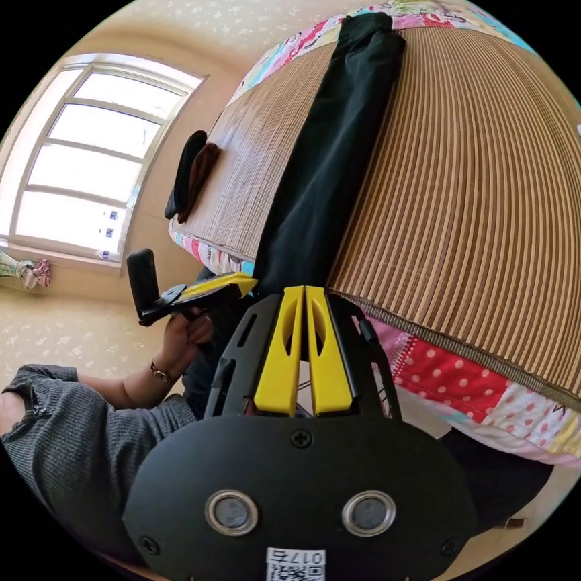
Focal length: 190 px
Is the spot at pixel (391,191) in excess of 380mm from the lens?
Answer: no
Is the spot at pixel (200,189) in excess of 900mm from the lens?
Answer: no
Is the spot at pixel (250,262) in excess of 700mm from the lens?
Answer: no
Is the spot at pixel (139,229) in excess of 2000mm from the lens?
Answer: no
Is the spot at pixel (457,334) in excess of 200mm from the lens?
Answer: no
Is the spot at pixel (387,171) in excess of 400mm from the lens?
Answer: no
